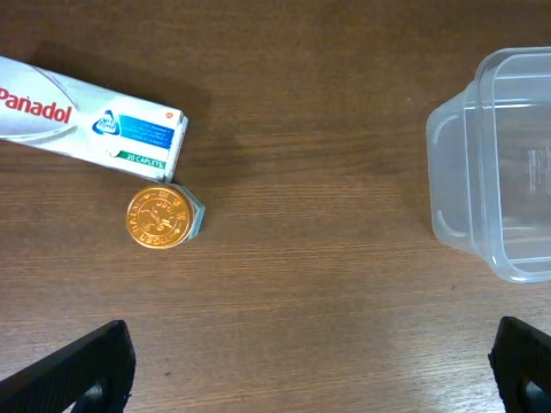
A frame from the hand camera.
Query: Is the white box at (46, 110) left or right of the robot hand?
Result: left
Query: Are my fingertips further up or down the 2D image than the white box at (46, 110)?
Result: down
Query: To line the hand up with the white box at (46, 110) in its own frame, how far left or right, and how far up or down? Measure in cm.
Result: left: 17.5 cm; up: 2.3 cm
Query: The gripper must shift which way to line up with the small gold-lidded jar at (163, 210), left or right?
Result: left
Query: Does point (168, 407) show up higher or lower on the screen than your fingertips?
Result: lower
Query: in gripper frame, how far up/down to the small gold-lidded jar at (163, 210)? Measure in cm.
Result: down: 2.9 cm
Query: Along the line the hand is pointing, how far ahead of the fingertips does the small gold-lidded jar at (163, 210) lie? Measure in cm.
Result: 13.2 cm
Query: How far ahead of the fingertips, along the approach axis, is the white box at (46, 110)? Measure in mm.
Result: 171 mm
